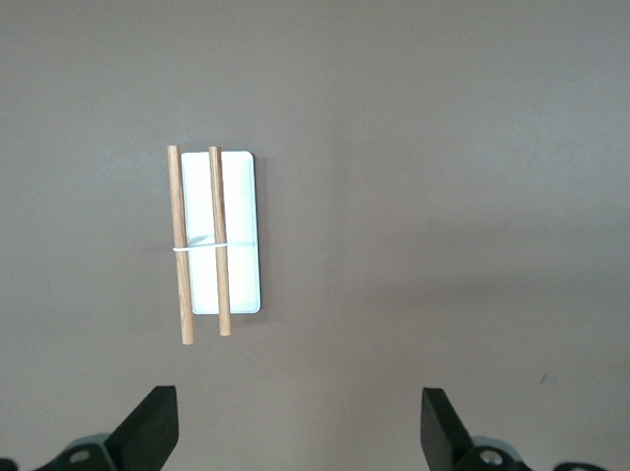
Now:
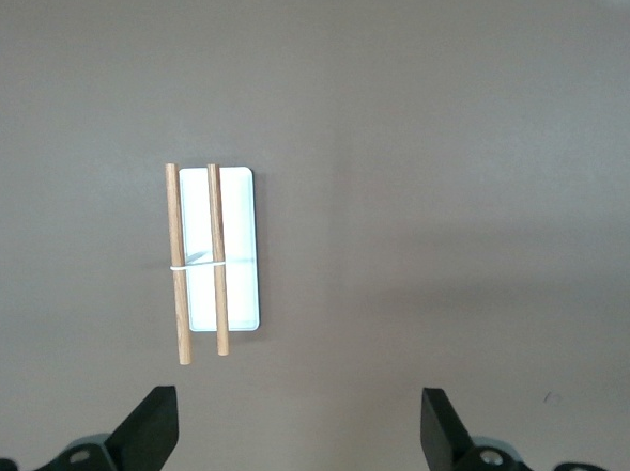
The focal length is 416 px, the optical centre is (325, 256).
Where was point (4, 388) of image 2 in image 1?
[11, 368]
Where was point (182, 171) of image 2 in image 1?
[184, 154]
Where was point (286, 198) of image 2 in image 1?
[286, 182]
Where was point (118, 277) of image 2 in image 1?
[121, 260]
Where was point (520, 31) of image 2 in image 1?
[519, 15]
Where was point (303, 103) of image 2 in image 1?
[303, 87]
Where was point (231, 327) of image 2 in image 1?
[233, 309]
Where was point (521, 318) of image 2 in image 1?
[518, 302]
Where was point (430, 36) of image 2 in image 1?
[430, 21]
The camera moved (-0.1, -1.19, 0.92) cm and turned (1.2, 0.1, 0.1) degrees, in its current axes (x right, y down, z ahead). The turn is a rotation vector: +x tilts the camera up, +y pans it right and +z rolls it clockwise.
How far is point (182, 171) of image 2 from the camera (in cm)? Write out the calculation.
In image 1: (184, 154)
Lens distortion: small
With the camera's turn undone = (184, 154) rotated by (-1.2, -0.1, -0.1) degrees = (184, 163)
Shift in y = 163 - 171 = -8 px, too small to triangulate
Depth: about 59.2 cm
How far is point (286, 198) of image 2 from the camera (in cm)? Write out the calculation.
In image 1: (286, 182)
Lens distortion: small
With the camera's turn undone = (286, 182) rotated by (-1.2, -0.1, -0.1) degrees = (285, 191)
Shift in y = 191 - 198 = -7 px, too small to triangulate
Depth: about 60.2 cm
